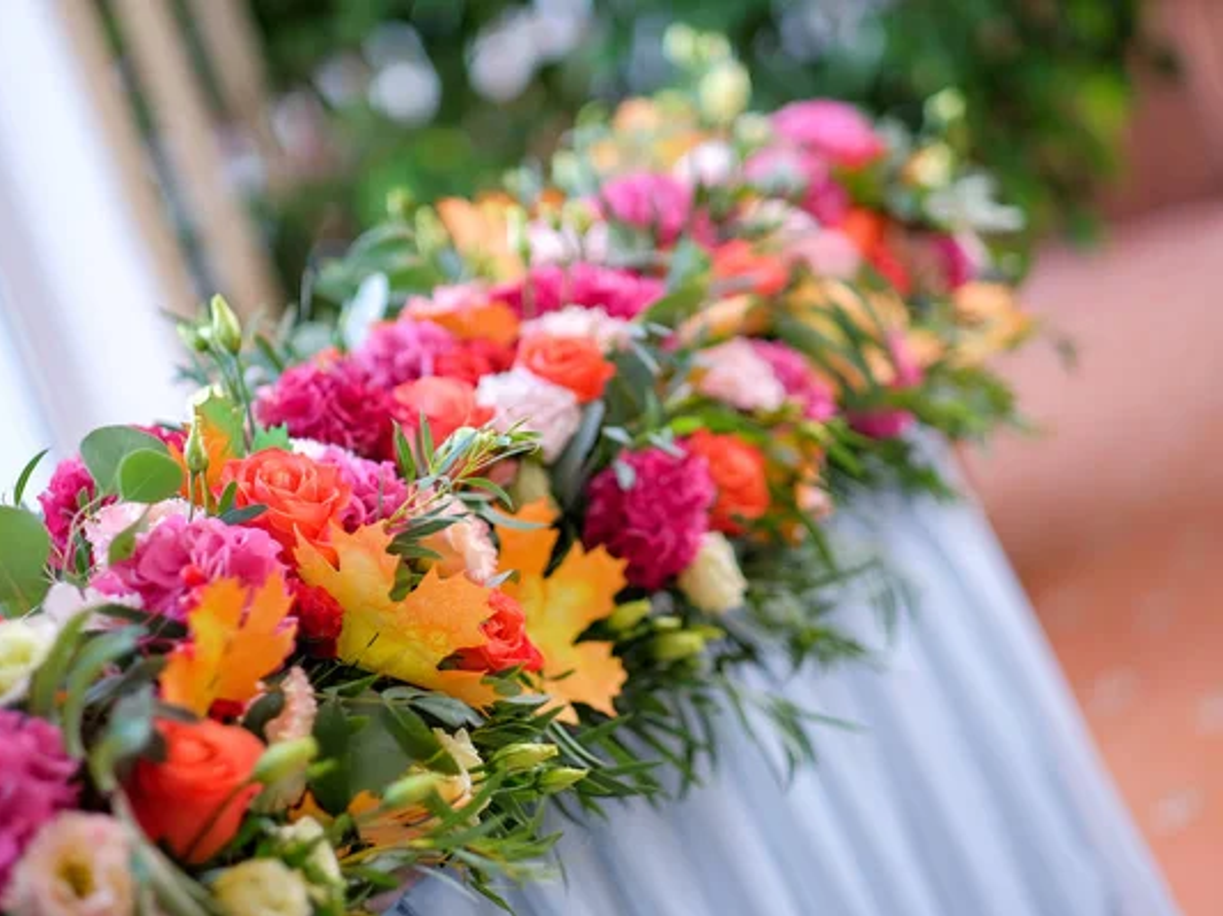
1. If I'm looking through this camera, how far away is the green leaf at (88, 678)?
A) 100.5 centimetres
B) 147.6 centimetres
A
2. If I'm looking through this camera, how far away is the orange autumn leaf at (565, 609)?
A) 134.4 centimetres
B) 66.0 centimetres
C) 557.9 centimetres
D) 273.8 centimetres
A
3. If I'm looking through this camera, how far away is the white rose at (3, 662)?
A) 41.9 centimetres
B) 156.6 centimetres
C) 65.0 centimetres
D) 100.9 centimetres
D
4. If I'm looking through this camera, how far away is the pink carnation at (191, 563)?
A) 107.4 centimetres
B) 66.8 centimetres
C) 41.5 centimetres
A
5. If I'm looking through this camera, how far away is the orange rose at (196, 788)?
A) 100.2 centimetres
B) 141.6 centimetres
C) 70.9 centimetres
A
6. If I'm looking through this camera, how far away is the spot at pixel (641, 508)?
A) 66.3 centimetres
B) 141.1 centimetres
B
